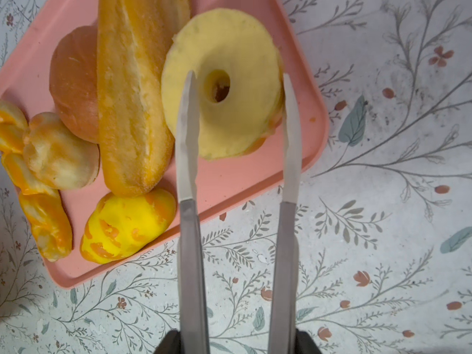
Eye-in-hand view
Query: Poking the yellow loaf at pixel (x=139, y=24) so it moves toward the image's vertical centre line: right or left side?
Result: left
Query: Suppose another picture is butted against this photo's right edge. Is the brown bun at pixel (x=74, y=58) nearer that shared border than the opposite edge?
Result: no
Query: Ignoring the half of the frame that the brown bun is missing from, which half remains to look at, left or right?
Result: left
